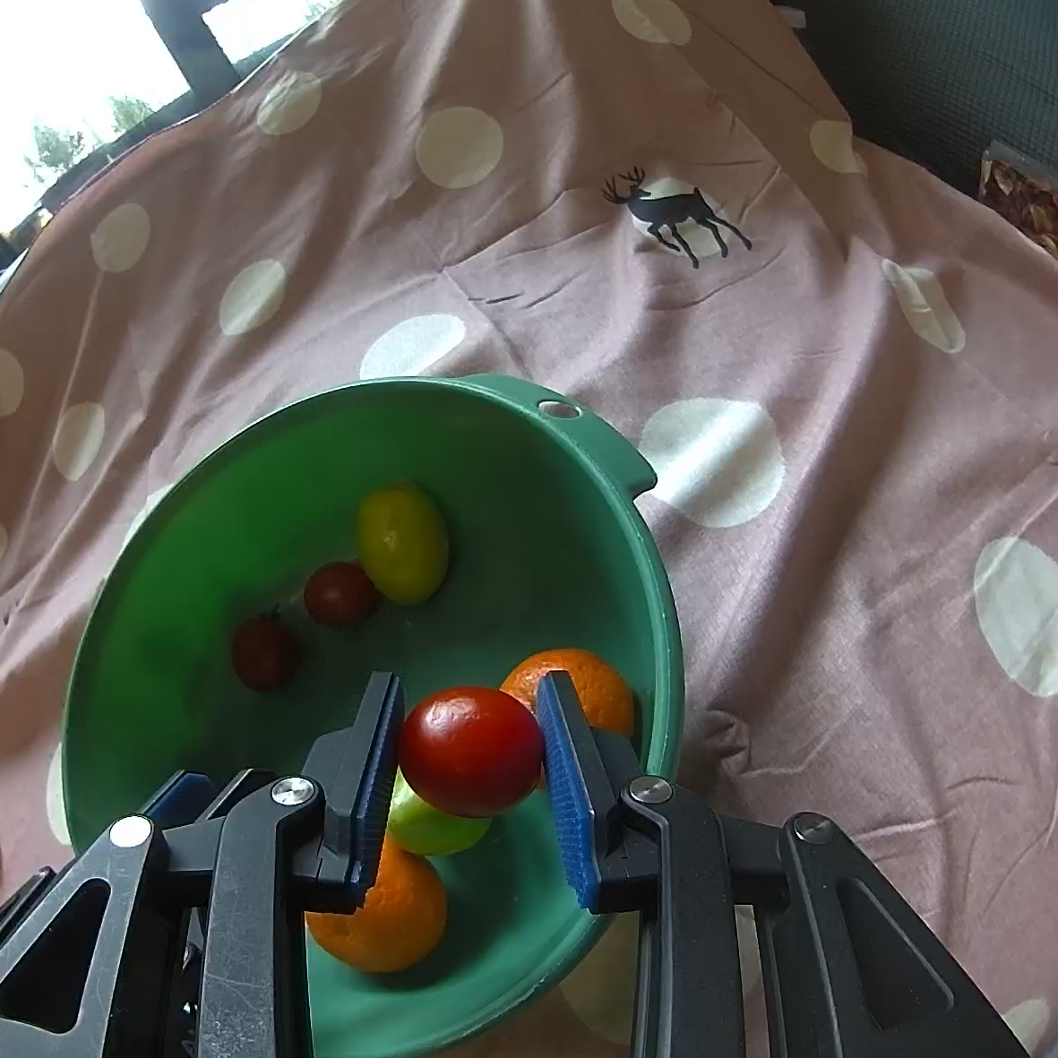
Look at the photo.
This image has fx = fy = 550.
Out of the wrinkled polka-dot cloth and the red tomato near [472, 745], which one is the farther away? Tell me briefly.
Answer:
Farther: the wrinkled polka-dot cloth
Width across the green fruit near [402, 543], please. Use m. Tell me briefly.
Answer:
That'd be about 0.035 m.
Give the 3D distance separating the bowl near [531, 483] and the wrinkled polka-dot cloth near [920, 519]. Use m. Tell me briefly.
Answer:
About 0.164 m, straight-line.
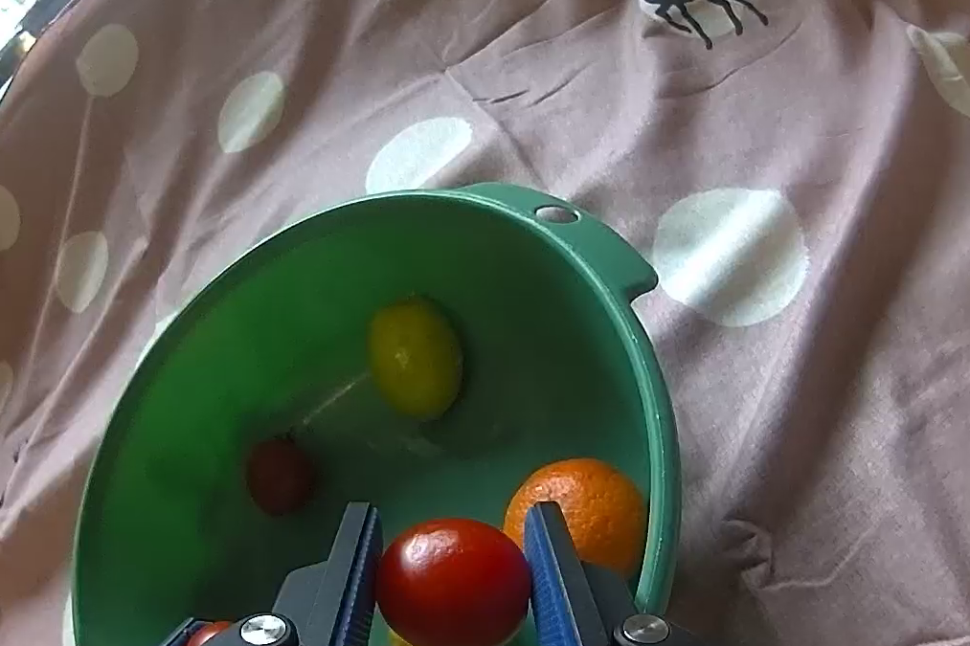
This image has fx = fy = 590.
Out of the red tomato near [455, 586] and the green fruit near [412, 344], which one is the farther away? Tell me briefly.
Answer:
Farther: the green fruit
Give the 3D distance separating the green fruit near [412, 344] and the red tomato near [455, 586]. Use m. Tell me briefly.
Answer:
About 0.121 m, straight-line.
